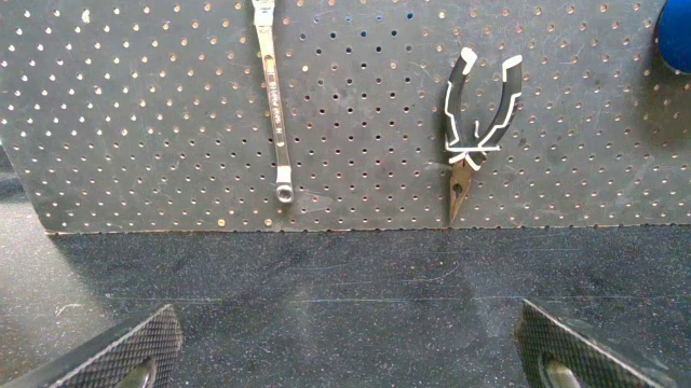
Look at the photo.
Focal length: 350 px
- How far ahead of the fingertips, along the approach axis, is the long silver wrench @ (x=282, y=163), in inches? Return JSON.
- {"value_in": 9.6}
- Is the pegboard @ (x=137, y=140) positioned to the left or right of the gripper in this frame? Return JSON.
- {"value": "left"}
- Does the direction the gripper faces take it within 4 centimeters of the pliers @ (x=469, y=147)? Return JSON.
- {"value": false}
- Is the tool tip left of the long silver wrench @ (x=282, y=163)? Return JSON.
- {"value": false}
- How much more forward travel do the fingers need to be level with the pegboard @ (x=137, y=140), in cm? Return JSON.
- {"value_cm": 24.6}
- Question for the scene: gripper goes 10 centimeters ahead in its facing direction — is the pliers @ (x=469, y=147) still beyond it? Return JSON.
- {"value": true}
